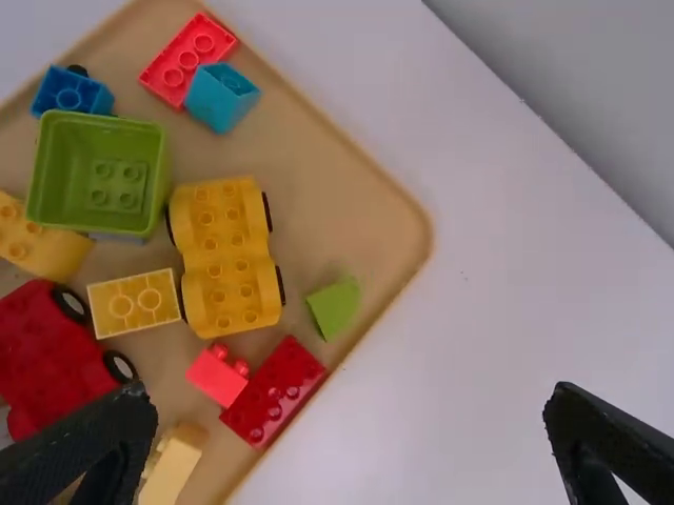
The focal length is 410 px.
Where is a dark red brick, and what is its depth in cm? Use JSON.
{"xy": [274, 391], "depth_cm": 25.3}
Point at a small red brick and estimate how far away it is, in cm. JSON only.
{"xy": [219, 374], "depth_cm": 23.7}
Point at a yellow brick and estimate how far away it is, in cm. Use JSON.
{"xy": [134, 304], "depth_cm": 24.2}
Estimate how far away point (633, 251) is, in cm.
34.0
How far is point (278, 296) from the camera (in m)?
0.251
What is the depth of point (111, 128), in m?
0.232
